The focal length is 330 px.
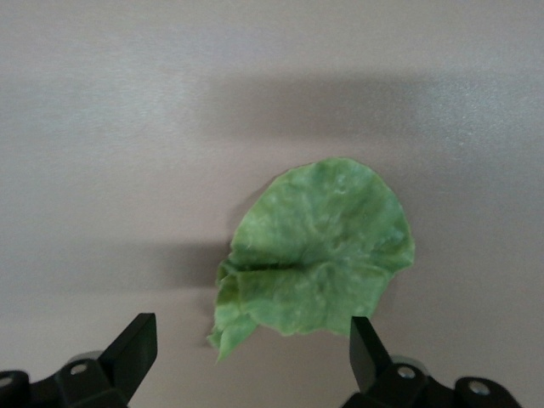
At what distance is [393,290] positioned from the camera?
22.1 cm

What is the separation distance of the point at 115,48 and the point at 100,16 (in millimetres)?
16

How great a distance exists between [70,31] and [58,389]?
167 millimetres

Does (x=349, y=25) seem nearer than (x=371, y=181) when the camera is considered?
Yes

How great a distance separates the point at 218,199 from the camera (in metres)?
0.198

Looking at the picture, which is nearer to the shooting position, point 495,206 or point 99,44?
point 99,44

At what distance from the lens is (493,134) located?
0.193 metres

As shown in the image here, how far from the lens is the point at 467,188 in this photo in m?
0.202

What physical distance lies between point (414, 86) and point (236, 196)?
0.391ft

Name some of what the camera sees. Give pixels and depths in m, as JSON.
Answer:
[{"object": "lettuce", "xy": [319, 264], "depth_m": 0.206}]

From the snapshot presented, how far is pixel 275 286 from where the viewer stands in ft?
0.665

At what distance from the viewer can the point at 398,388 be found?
9.7 centimetres

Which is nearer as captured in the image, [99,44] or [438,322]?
[99,44]

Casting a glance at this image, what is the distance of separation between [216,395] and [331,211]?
0.529ft

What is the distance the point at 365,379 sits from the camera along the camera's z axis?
124mm

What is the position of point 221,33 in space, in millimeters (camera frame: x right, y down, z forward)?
(-28, -91, 172)

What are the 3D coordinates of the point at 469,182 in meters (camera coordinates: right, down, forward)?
(0.120, -0.016, 0.201)

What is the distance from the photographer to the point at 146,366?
0.140m
